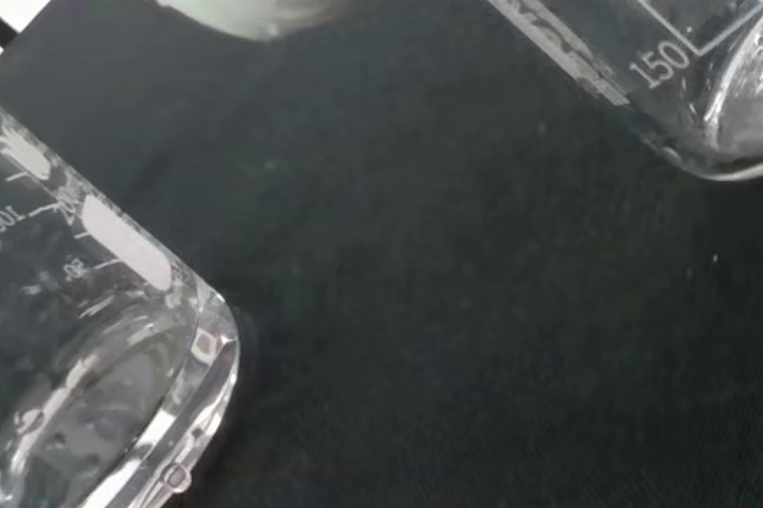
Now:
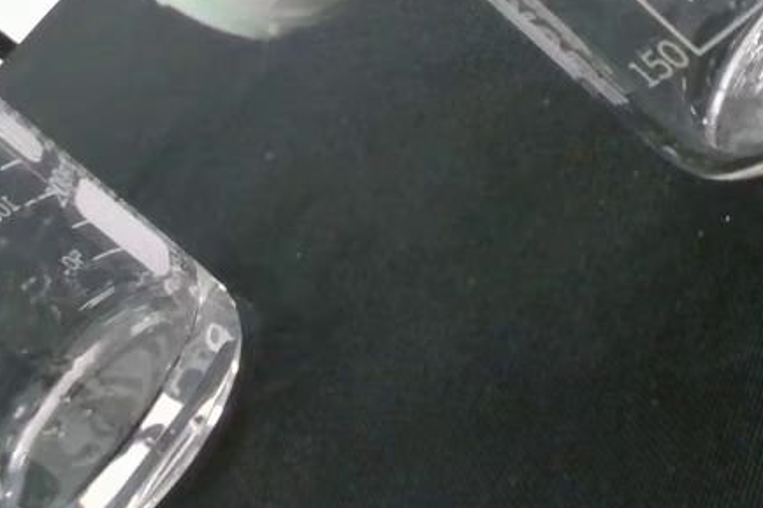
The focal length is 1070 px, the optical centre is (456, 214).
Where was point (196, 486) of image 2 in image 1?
[192, 496]
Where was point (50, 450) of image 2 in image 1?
[50, 457]
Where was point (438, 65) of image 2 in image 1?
[437, 83]
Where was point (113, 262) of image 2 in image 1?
[113, 272]
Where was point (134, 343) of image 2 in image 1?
[134, 352]
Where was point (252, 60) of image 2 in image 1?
[252, 66]
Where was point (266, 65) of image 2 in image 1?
[266, 72]
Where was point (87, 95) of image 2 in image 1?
[85, 91]
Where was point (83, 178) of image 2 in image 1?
[89, 194]
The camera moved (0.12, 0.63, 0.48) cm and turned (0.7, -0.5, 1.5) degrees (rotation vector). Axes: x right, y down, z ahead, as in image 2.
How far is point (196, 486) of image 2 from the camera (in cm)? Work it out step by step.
Match in image 1: (192, 496)
Lens distortion: small
Without the rotation = (192, 496) rotated by (-0.7, 0.5, -1.5) degrees = (209, 516)
Parallax in y = 516 - 486 = 30 px
Pixels from centre = 516 - 214 = 302 px
Depth = (focal length * move down - pixels from centre * move ahead) / parallax = (1070 * 0.63 - 302 * 0.48) / 30 = (674.1 - 144.96) / 30 = 529.14 / 30 = 17.6 cm
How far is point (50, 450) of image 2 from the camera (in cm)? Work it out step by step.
Match in image 1: (50, 457)
Lens distortion: small
Without the rotation = (50, 457) rotated by (-0.7, 0.5, -1.5) degrees = (66, 480)
Parallax in y = 480 - 450 = 30 px
Pixels from centre = 480 - 214 = 266 px
Depth = (focal length * move down - pixels from centre * move ahead) / parallax = (1070 * 0.63 - 266 * 0.48) / 30 = (674.1 - 127.68) / 30 = 546.42 / 30 = 18.2 cm
